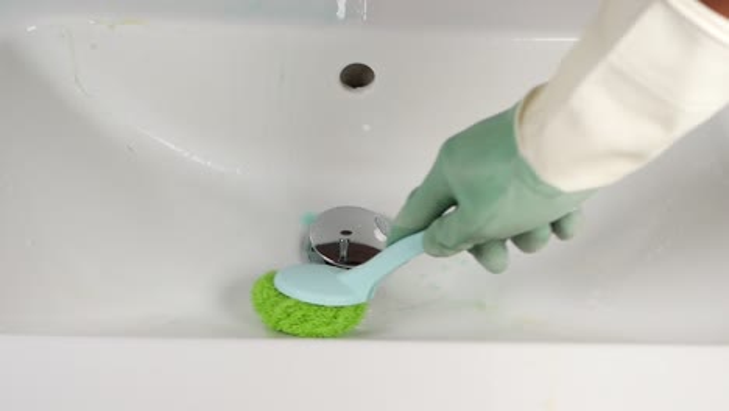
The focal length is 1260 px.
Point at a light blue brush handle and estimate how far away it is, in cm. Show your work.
Pixel: (383, 263)
Endpoints: (348, 285), (422, 235)
Span in pixels = √((422 - 348)² + (285 - 235)²) = 89 px
Real span ≈ 6.8 cm
Depth = focal length × real span / span in pixels = 1260 × 6.8 / 89 = 96.3 cm
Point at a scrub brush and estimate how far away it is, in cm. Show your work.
Pixel: (326, 293)
Endpoints: (260, 316), (422, 251)
Span in pixels = √((422 - 260)² + (316 - 251)²) = 175 px
Real span ≈ 13.3 cm
Depth = focal length × real span / span in pixels = 1260 × 13.3 / 175 = 95.8 cm
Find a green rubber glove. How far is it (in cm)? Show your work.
Pixel: (486, 198)
Endpoints: (405, 203), (589, 195)
Span in pixels = √((589 - 405)² + (203 - 195)²) = 184 px
Real span ≈ 11.7 cm
Depth = focal length × real span / span in pixels = 1260 × 11.7 / 184 = 80.1 cm
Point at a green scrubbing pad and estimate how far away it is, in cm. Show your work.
Pixel: (301, 312)
Endpoints: (251, 298), (355, 326)
Span in pixels = √((355 - 251)² + (326 - 298)²) = 108 px
Real span ≈ 8.1 cm
Depth = focal length × real span / span in pixels = 1260 × 8.1 / 108 = 94.5 cm
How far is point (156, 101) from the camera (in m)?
1.09
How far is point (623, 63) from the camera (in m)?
0.70
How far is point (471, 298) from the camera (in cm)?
103.7
